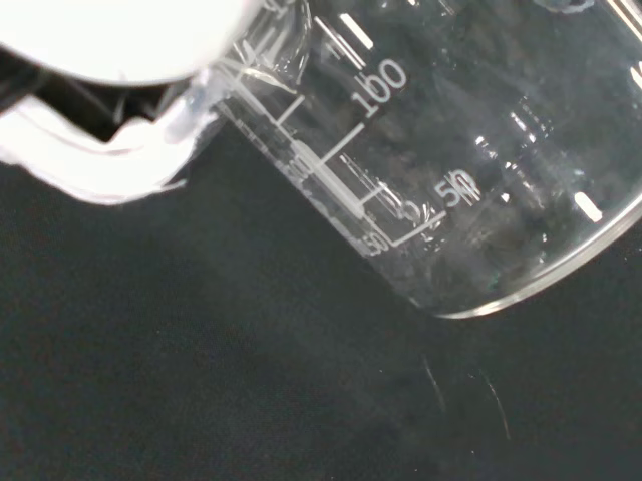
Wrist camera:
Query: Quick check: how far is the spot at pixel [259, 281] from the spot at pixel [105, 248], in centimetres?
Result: 6.2 centimetres.
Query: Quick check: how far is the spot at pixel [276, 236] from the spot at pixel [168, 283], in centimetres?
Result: 5.0 centimetres.
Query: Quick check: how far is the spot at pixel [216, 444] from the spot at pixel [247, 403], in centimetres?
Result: 1.9 centimetres.
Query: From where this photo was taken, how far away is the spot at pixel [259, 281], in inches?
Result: 10.1 inches.
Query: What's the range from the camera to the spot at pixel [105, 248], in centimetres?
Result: 23.3 centimetres.
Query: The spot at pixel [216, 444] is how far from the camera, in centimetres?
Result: 24.0 centimetres.
